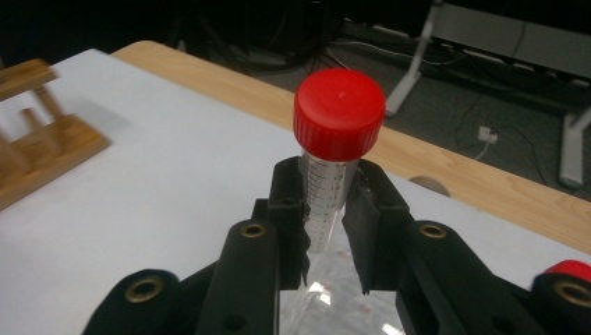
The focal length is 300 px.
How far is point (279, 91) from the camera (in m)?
0.466
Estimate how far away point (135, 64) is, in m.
0.499
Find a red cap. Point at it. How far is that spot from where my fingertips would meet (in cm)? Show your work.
Where the fingertips would meet: pixel (319, 184), depth ≈ 11.2 cm
Red cap: pixel (339, 108), depth ≈ 5.4 cm
Forward = object depth − fingertip depth = 5.4 − 11.2 = -5.8 cm
Right of the fingertips ≈ -0.1 cm
Down from the fingertips ≈ -1.7 cm
Straight-line distance = √(forward² + right² + down²) = √((-5.8)² + (-0.1)² + (-1.7)²) = 6.0 cm
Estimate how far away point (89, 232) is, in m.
0.273
